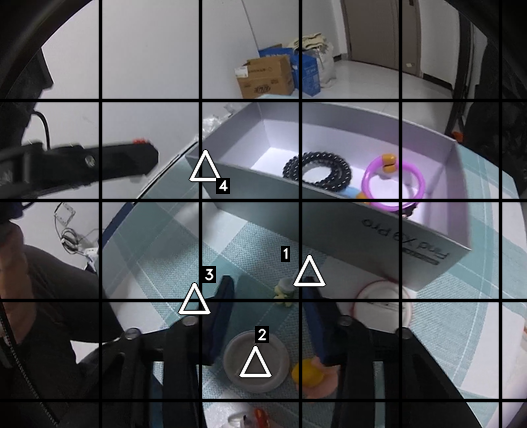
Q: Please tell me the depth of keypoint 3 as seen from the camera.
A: roughly 13.7 cm
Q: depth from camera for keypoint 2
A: roughly 10.4 cm
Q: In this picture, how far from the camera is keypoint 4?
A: roughly 12.4 cm
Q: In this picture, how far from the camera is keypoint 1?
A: roughly 13.2 cm
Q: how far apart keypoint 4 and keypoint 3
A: roughly 9.5 cm
